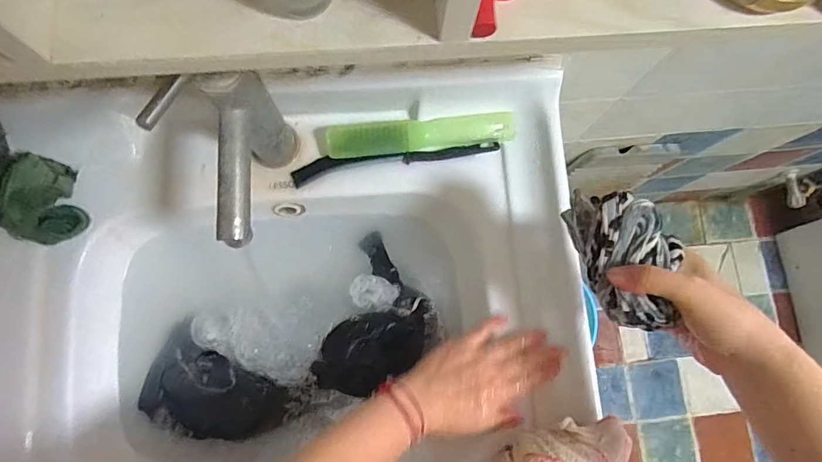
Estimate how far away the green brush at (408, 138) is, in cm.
51.1
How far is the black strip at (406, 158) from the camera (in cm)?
50.9
